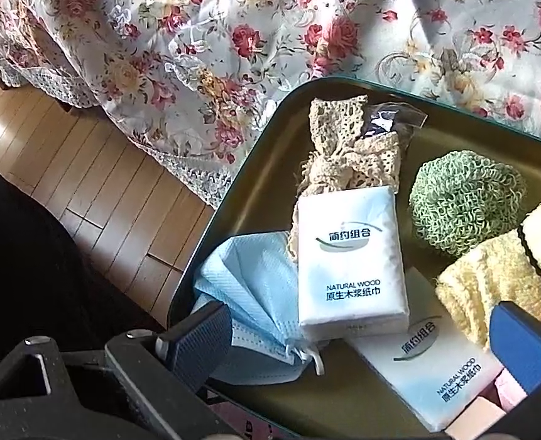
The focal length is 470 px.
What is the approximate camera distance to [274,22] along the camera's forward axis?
307 millimetres

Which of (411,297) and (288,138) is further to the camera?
(288,138)

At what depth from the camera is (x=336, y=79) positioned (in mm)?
285

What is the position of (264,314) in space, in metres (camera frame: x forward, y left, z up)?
(0.235, 0.004, -0.048)

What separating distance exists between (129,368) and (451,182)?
18.7 cm

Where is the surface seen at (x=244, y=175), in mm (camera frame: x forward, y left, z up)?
(284, 16, 27)

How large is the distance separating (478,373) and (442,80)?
0.566 ft

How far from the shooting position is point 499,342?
12.2cm

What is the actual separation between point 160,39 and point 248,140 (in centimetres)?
11.3

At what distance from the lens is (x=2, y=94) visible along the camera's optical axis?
35.43 inches

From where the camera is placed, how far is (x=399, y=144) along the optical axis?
0.865 ft

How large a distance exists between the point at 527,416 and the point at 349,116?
23.5 centimetres

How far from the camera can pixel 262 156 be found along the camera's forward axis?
0.293m

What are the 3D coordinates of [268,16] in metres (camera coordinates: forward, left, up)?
(0.307, 0.005, 0.141)

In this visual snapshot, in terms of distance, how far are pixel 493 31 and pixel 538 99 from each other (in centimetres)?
5.1

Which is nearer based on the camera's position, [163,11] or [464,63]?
[464,63]

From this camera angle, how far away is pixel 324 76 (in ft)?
0.970

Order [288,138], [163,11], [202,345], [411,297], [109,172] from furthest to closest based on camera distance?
[109,172]
[163,11]
[288,138]
[411,297]
[202,345]

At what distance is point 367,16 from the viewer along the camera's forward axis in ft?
0.904

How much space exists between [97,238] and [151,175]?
128 millimetres

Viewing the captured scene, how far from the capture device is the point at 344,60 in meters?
0.292

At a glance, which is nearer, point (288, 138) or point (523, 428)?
point (523, 428)

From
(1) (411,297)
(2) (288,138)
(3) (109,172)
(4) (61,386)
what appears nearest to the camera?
(4) (61,386)
